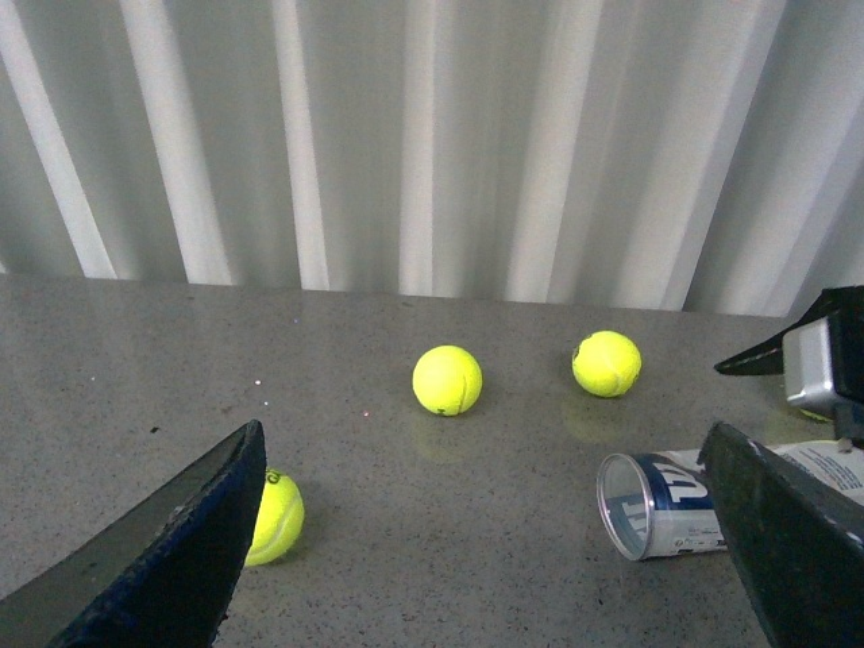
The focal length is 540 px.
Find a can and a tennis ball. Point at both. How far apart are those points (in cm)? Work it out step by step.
Can: pixel (658, 513), depth ≈ 35.8 cm
Tennis ball: pixel (448, 377), depth ≈ 50.2 cm
Gap across the image ≈ 15.7 cm
Depth gap = 50.2 - 35.8 = 14.4 cm
Distance = √(gap across the image² + depth gap²) = √(15.7² + 14.4²) = 21.3 cm
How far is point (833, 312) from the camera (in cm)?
28.4
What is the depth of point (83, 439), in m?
0.48
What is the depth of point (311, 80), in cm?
58.7
